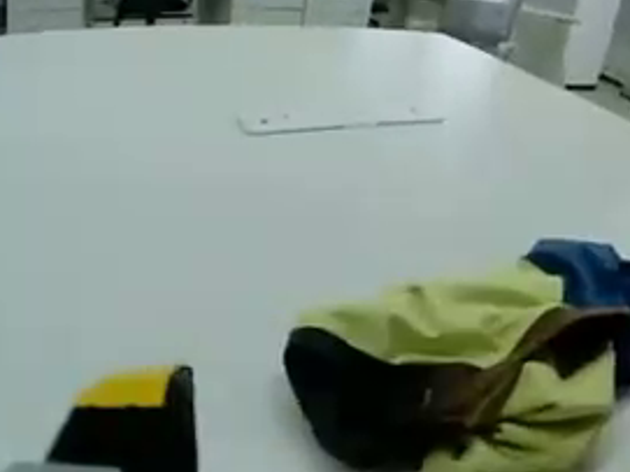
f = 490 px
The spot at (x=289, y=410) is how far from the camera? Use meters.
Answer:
It's 0.272m away.
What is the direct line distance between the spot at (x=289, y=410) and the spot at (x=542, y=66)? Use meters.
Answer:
Roughly 4.154m.
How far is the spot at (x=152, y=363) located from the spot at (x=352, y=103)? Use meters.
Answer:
Roughly 0.512m in a straight line.
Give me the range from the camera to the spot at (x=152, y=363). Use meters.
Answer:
It's 0.289m away.
